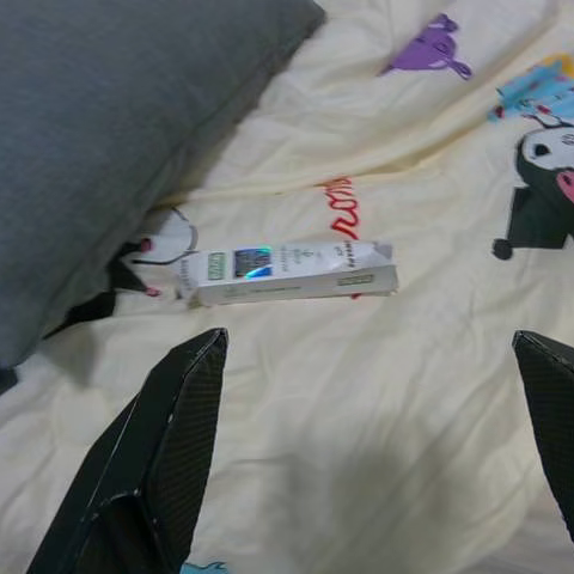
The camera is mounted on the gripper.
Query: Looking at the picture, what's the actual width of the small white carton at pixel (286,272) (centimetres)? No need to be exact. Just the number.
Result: 4
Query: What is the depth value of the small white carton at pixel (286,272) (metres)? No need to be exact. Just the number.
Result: 0.31
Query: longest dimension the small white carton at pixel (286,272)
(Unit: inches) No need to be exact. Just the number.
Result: 6
